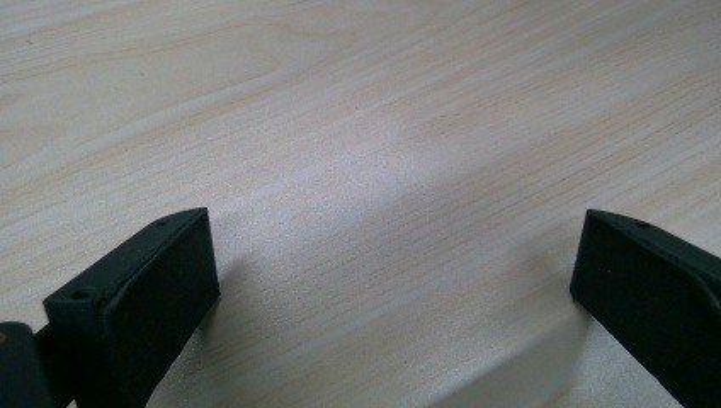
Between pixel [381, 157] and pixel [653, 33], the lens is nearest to pixel [381, 157].
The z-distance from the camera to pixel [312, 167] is 100 mm.
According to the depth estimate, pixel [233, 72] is 113 mm from the camera.
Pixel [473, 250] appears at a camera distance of 91 mm.
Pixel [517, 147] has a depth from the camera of 104 mm.
